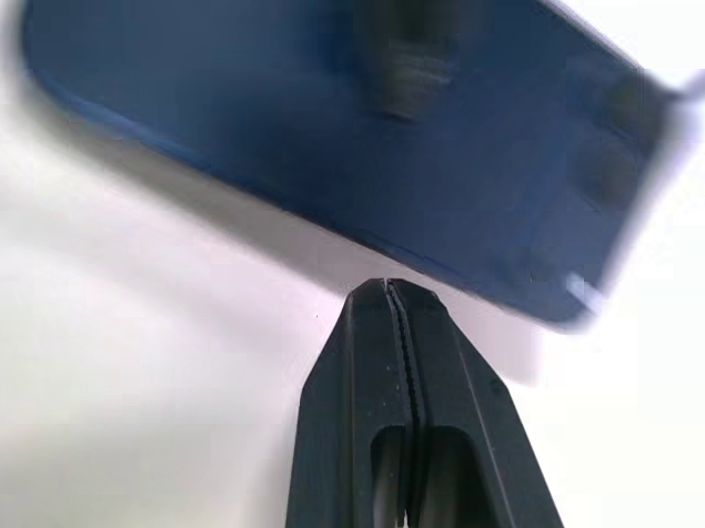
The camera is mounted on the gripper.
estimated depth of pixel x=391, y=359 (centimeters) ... 6.6
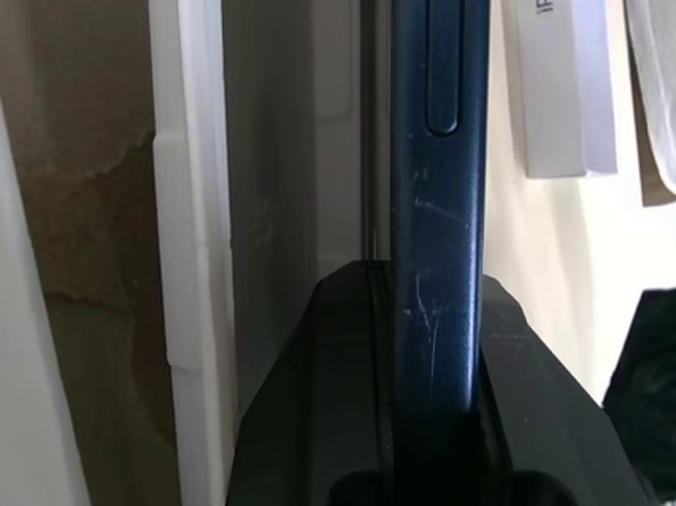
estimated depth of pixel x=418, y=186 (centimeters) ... 6.2
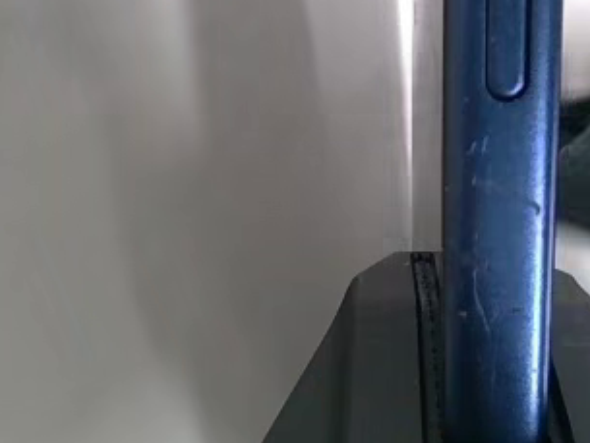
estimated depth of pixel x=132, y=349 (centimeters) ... 10.4
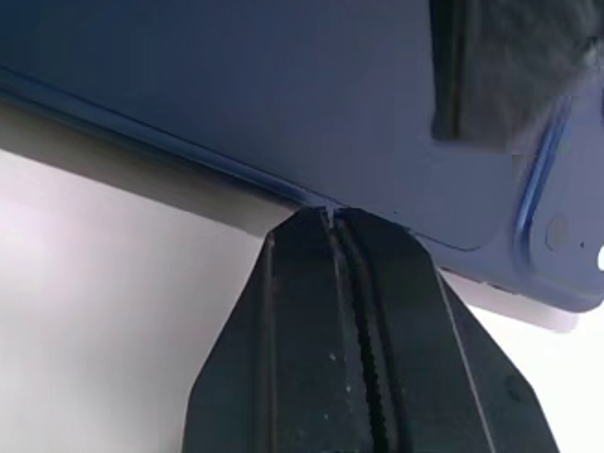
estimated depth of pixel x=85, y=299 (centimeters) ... 9.4
